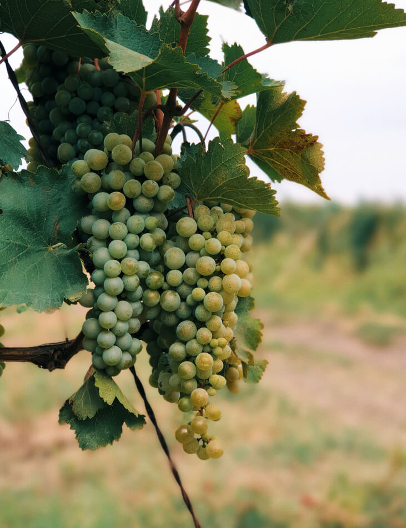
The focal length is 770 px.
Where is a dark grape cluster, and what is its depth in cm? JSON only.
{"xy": [73, 102], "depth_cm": 58.5}
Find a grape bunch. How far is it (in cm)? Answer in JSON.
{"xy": [200, 315], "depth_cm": 53.2}
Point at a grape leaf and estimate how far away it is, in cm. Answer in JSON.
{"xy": [144, 54], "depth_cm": 50.3}
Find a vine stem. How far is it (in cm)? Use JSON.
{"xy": [139, 125], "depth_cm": 52.0}
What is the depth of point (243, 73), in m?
0.550
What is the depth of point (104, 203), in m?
0.521
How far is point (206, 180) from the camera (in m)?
0.534
